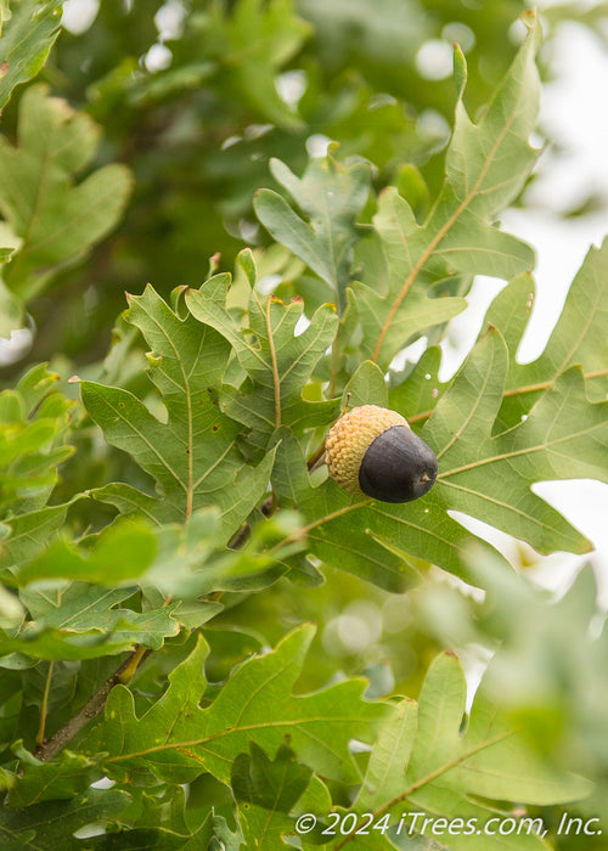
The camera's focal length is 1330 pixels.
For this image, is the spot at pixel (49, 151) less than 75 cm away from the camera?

Yes.

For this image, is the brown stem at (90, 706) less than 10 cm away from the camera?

No.

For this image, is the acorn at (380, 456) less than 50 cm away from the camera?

Yes.

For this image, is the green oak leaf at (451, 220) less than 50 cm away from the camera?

Yes.

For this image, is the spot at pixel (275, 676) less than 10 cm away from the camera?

No.

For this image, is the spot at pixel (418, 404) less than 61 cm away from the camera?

Yes.

